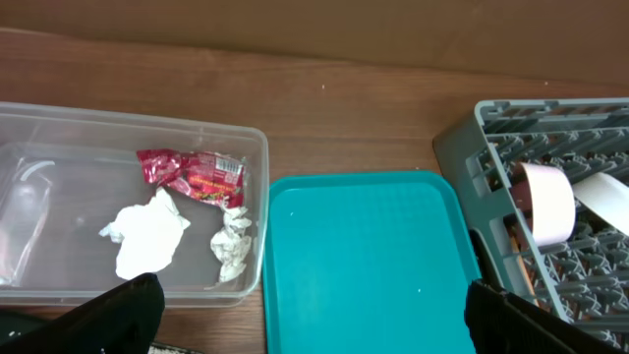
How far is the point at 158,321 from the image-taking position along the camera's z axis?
96mm

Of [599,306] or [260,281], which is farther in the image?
[599,306]

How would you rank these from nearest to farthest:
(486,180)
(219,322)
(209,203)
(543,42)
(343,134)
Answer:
(219,322) < (209,203) < (486,180) < (343,134) < (543,42)

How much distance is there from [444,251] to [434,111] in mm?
255

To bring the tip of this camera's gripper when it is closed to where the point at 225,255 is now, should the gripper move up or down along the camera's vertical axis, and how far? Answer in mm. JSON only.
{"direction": "down", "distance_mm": 60}

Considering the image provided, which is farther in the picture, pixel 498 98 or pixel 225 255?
pixel 498 98

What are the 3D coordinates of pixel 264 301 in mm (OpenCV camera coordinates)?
(-61, 148, 383)

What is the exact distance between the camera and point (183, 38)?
20.25 inches

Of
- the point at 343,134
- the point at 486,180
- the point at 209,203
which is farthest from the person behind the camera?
the point at 343,134

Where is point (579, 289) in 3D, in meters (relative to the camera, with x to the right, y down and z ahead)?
(0.392, 0.166, 0.469)

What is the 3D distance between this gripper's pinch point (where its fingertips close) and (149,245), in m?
0.335

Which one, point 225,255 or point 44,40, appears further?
point 44,40

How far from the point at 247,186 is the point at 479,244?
0.341 metres

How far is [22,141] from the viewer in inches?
14.81

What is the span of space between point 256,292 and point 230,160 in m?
0.168

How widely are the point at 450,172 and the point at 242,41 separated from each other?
1.321 feet

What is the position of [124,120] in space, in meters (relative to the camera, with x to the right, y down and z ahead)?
(-0.207, -0.062, 0.343)

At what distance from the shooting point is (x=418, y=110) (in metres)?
0.571

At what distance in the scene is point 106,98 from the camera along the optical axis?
462 mm

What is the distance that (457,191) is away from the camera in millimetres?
497

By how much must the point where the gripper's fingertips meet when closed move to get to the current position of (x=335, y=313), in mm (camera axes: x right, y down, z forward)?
(27, 138, 308)

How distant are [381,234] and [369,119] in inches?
7.78

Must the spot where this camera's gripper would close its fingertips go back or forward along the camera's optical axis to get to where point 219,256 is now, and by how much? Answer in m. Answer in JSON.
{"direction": "forward", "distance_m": 0.293}

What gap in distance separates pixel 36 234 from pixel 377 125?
0.488 meters

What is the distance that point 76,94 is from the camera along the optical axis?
45.5 centimetres

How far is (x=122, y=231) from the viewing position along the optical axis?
365 mm

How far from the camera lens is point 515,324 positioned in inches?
2.88
